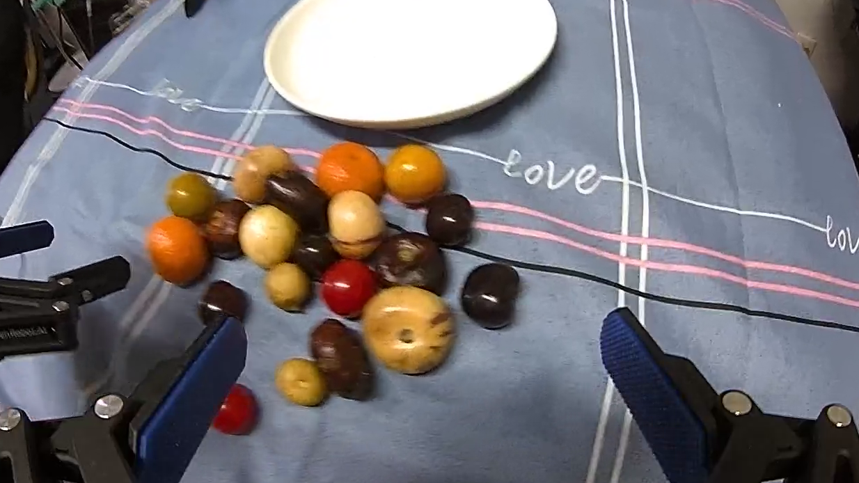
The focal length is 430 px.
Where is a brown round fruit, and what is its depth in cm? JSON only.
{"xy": [408, 322], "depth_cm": 20.2}
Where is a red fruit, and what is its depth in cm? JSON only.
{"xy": [347, 282], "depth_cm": 22.8}
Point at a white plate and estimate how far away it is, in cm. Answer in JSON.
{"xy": [428, 40], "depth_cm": 37.5}
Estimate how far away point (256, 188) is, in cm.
26.7
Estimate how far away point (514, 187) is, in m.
0.28
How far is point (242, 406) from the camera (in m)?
0.20
